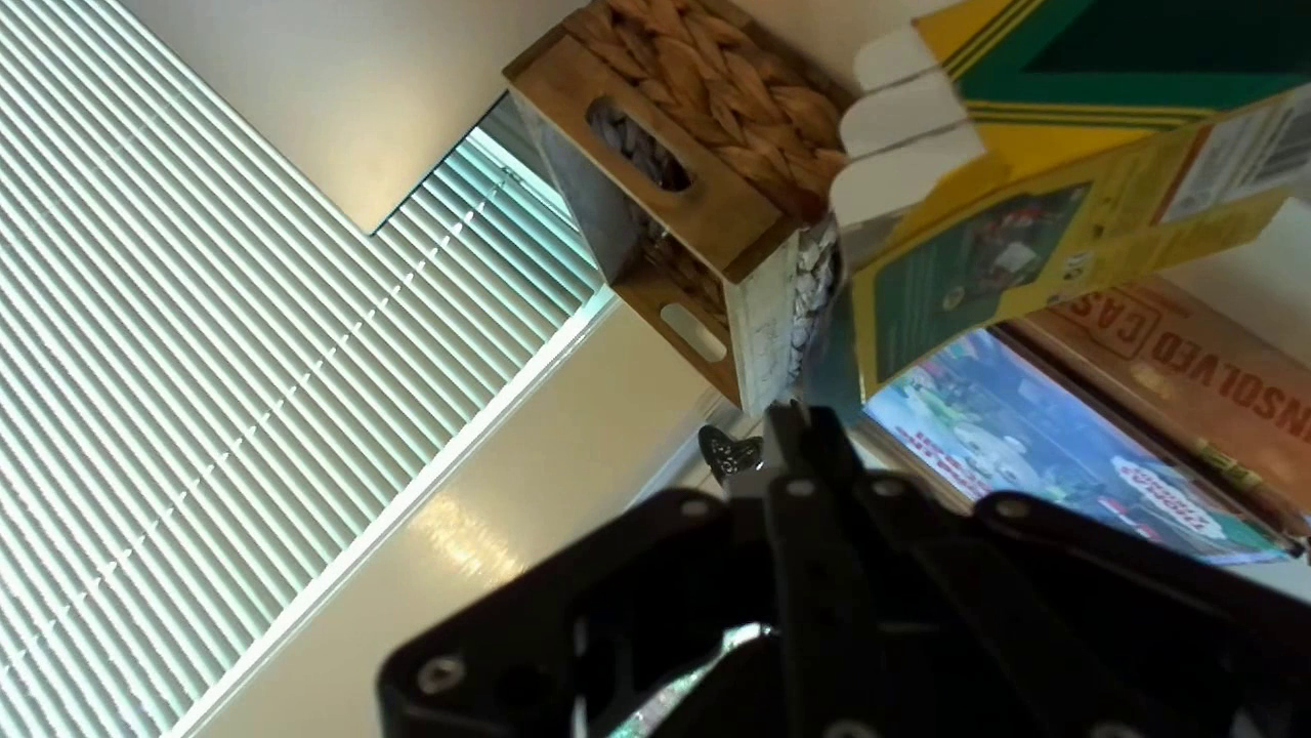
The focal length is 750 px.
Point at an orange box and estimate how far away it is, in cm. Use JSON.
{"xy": [1194, 375], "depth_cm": 32.8}
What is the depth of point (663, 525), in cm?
11.4
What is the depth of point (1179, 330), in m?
0.334
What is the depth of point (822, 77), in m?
0.403
